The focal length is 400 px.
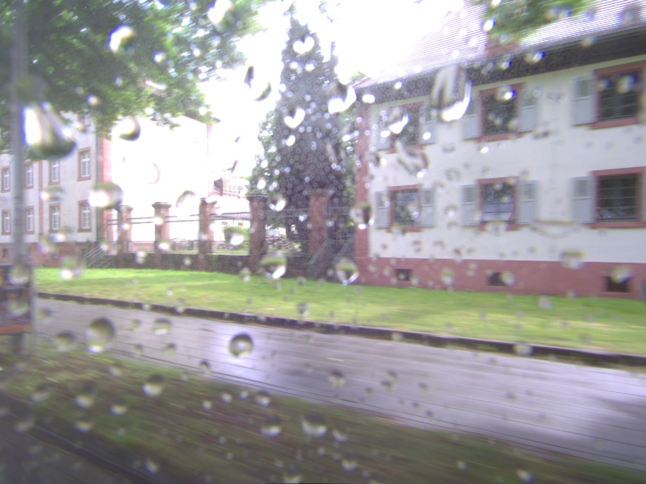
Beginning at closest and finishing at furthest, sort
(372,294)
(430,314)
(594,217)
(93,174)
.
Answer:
(430,314) → (372,294) → (594,217) → (93,174)

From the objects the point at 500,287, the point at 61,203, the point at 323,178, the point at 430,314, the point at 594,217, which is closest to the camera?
the point at 430,314

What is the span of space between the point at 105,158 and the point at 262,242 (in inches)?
531

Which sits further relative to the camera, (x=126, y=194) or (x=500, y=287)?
(x=126, y=194)

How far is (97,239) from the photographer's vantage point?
25.0m

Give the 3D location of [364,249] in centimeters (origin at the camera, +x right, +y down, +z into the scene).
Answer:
(165, 29, 1589)

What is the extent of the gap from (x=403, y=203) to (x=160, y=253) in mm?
13507

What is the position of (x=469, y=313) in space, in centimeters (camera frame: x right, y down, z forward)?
(270, 127, 744)

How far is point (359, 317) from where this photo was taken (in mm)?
6968

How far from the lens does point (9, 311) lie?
4964mm

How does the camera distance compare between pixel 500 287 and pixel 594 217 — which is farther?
pixel 500 287

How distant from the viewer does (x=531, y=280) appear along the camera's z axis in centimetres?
1302

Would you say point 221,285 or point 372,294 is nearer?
point 372,294

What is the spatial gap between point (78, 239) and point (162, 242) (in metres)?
8.70

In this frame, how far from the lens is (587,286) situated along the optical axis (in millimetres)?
12319

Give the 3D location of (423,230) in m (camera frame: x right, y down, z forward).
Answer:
(3.69, -0.40, 14.81)

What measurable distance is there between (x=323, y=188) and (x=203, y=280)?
6.68 metres

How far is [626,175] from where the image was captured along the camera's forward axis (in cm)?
1202

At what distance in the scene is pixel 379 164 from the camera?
15.7 metres

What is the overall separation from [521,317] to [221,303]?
5953 mm

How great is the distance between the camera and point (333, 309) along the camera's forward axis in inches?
306

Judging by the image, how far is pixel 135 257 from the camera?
75.1ft

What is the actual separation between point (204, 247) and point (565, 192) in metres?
15.6
